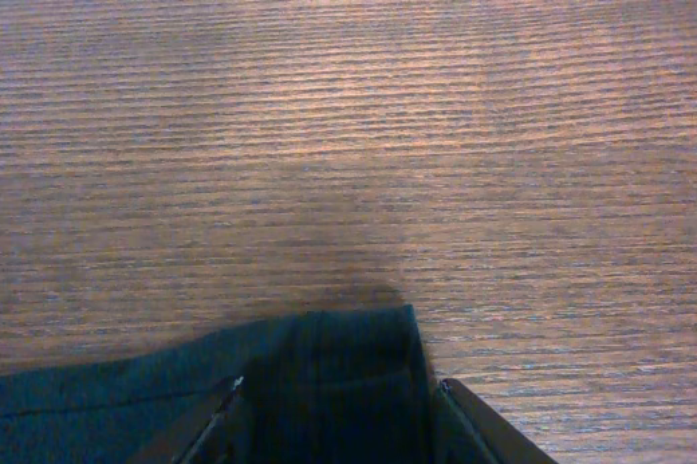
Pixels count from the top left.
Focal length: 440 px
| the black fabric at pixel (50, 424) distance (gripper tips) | 6.5 centimeters |
